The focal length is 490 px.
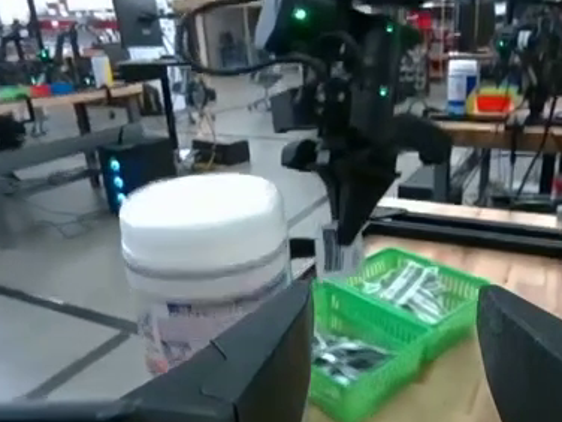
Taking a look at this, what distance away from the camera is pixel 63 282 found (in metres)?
2.765

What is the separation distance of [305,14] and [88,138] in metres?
3.537

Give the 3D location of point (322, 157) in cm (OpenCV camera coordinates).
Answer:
(3.9, -4.8, 44.5)

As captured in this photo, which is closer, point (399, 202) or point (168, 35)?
point (399, 202)

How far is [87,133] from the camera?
369.7cm

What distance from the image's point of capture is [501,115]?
1.683 meters

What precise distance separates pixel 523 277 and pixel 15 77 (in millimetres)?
3697

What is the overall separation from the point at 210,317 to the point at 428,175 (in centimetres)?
214.5

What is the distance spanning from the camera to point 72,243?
3273 mm

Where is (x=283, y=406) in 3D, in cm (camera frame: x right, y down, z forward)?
(0.1, 3.0, 7.5)

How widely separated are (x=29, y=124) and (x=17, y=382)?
2213mm

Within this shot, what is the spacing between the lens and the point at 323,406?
0.409 meters

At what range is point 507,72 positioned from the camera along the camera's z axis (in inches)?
72.38

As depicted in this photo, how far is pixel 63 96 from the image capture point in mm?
3408

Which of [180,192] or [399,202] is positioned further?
[399,202]

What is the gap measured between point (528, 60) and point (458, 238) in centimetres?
144.5

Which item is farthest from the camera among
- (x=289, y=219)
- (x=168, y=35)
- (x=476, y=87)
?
(x=168, y=35)

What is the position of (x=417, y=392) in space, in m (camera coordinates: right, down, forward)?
(0.126, 0.168, 0.428)

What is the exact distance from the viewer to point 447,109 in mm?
1810

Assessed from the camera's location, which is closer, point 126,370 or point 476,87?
point 476,87

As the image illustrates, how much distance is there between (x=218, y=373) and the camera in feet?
0.218

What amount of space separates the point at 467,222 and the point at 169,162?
326.1 centimetres

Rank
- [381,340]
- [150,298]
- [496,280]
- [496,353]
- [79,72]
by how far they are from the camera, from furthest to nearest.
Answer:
[79,72] → [496,280] → [381,340] → [150,298] → [496,353]
